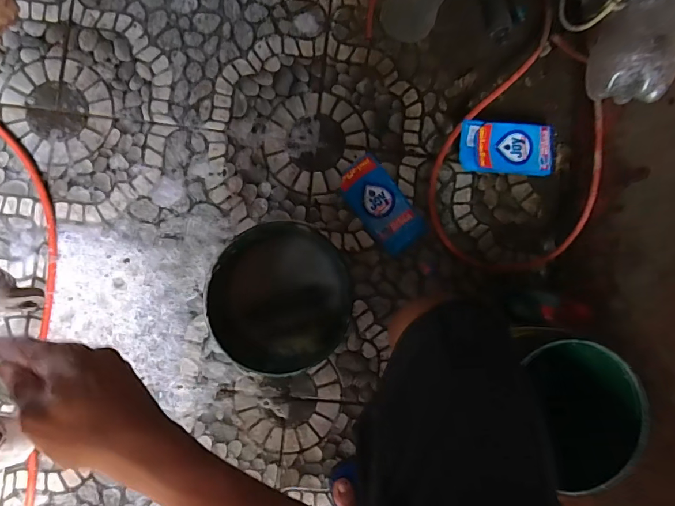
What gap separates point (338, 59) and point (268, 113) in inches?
5.69

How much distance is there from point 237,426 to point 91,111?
53.4 centimetres

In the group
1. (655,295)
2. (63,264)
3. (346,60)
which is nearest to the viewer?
(655,295)

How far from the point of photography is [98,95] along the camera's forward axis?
2.104 feet

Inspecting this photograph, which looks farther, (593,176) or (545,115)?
(545,115)

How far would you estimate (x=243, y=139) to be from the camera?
661mm

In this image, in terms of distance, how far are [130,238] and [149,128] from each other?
0.175m

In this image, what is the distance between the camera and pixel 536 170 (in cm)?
68.7

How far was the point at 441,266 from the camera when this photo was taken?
683 millimetres

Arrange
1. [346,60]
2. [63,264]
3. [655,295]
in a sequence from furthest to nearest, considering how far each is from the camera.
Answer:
[346,60], [63,264], [655,295]

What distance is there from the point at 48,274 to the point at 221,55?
42.7cm

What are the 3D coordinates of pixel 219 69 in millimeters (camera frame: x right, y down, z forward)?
(-188, -291, 662)

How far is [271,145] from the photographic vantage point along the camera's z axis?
664mm

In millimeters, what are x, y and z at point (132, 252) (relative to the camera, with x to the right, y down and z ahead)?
(-314, 0, 635)

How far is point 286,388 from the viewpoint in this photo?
0.647 meters

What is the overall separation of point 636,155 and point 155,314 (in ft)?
2.328

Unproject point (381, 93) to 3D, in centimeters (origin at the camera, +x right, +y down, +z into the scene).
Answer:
(7.0, -25.8, 68.5)

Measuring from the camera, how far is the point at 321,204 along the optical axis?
0.671m

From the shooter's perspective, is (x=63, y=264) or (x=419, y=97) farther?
(x=419, y=97)

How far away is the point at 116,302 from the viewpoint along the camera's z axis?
2.057 feet

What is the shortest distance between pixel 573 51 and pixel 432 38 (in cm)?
21.9

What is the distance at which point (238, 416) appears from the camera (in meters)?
0.639

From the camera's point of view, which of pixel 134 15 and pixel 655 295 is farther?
pixel 134 15
